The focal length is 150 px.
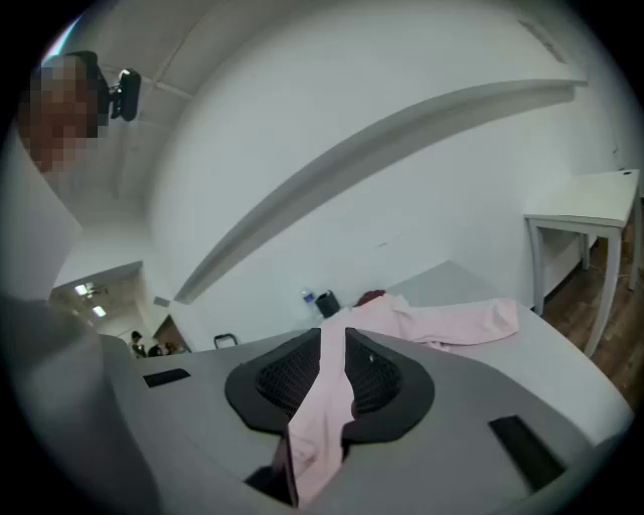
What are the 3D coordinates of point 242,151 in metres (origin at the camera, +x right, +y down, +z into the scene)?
(-0.472, -0.591, 0.690)

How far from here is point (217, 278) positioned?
1.159 m

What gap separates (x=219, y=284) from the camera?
116.7cm

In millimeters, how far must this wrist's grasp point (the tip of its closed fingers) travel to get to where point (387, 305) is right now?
585

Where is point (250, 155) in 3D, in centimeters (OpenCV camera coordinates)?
(-41.0, -54.5, 68.0)

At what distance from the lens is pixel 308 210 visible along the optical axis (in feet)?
2.650

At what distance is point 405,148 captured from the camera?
0.601m

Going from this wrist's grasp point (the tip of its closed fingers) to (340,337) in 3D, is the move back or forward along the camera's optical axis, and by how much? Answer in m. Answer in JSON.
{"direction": "forward", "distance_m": 0.477}

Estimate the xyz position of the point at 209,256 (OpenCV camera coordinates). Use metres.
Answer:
(-0.864, 0.003, 0.970)

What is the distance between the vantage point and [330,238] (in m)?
0.812

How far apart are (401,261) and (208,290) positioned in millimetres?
1639

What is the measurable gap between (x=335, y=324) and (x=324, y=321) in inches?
4.87

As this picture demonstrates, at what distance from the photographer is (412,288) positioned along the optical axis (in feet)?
2.104

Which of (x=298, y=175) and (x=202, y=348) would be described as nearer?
(x=298, y=175)

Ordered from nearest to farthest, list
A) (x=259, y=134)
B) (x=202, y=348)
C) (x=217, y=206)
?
(x=259, y=134)
(x=217, y=206)
(x=202, y=348)

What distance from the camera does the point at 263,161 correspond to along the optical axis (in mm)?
665

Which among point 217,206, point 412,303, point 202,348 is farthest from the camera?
point 202,348

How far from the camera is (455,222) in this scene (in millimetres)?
613

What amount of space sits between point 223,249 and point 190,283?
0.713 meters

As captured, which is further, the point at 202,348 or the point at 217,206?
the point at 202,348

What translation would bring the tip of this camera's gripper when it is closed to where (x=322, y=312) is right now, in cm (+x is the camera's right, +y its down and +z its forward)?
(-1.4, 26.3, 72.5)

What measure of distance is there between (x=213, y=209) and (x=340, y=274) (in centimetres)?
89.6

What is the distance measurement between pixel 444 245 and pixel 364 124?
0.675m

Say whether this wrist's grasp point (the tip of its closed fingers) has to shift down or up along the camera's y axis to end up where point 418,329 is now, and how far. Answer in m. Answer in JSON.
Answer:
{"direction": "down", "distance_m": 0.168}

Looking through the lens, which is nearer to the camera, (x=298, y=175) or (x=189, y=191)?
(x=298, y=175)

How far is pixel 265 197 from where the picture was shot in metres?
0.699

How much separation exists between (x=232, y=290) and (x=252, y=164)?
37.85 inches
